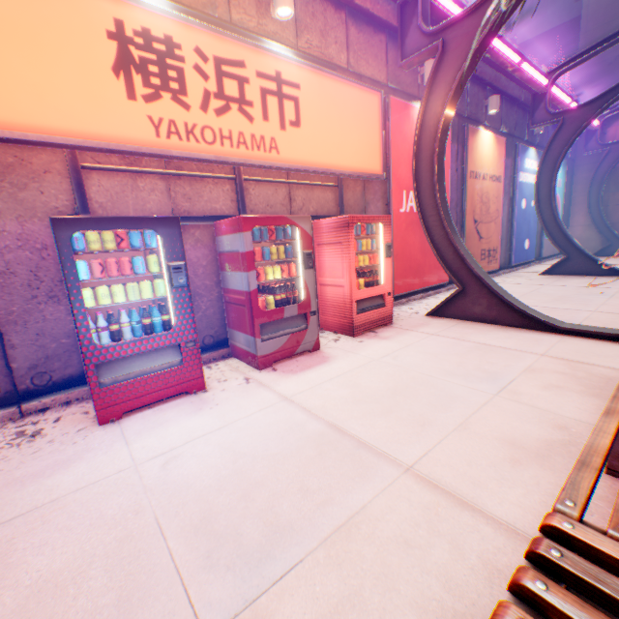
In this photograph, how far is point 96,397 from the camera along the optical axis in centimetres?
308

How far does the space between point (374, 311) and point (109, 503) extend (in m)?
4.55

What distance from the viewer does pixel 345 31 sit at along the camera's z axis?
5.78 m

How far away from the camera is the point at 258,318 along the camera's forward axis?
13.5 ft

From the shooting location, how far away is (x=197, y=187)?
4477 mm

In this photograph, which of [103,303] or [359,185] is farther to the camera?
[359,185]

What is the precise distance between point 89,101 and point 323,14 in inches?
174

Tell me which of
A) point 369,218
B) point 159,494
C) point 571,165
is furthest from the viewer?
point 571,165

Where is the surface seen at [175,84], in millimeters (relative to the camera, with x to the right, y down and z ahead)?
(-1683, -2825, 3889)

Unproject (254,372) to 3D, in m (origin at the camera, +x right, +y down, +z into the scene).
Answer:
(-0.74, 0.85, 4.17)

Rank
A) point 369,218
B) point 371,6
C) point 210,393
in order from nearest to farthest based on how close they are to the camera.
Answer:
point 210,393 < point 369,218 < point 371,6

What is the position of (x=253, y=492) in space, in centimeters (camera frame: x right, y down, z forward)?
(-38, 126, 212)

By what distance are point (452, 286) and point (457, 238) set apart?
3.76 metres

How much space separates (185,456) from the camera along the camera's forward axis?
2.57 m

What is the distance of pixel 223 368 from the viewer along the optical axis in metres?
4.39

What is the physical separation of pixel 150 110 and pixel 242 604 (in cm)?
472

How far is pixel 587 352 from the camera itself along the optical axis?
13.1 feet

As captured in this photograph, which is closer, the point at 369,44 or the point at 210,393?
the point at 210,393

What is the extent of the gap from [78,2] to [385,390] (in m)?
5.24

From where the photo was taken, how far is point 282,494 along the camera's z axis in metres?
2.09

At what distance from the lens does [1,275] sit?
331 centimetres

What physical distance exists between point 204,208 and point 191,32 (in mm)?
2126

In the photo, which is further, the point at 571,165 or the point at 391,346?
the point at 571,165
